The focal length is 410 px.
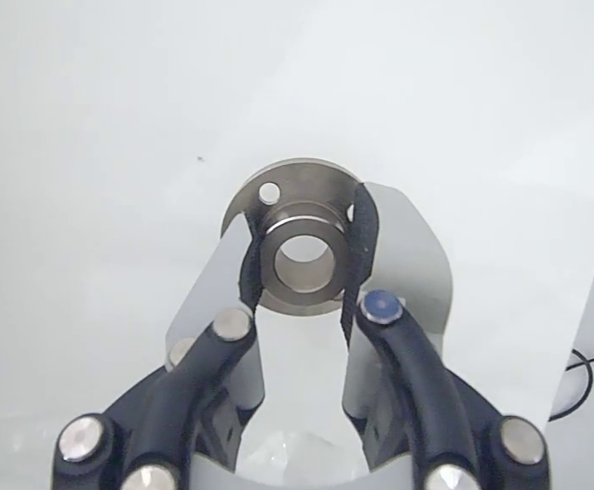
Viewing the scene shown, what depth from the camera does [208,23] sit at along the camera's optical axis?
0.492 feet

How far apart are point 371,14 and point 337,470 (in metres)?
0.185

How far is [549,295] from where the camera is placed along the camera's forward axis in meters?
0.156

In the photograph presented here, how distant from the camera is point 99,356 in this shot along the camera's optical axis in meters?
0.187

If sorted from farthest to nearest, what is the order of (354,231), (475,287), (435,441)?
(475,287)
(354,231)
(435,441)

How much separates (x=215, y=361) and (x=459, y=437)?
4.4 centimetres

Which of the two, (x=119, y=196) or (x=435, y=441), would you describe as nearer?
(x=435, y=441)

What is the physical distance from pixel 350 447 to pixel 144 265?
115 mm

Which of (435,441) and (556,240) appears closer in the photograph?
(435,441)

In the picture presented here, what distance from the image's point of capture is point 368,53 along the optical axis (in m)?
0.145

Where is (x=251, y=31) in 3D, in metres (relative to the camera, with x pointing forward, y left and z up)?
(0.149, 0.019, 0.080)

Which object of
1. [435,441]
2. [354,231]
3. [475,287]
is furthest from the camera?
[475,287]

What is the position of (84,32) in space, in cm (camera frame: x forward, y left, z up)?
(15.7, 8.7, 8.4)

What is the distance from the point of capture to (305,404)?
7.03 inches

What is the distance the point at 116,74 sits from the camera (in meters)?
0.160

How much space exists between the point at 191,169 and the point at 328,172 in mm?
66

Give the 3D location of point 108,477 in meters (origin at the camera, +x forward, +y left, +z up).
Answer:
(0.069, 0.030, -0.037)

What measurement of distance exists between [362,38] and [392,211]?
0.076 m

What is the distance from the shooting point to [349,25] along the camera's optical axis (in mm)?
144

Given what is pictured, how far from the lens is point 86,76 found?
16.1cm

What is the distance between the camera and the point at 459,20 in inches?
5.43

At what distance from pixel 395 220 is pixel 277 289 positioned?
4.4cm

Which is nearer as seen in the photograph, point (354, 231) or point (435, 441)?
point (435, 441)
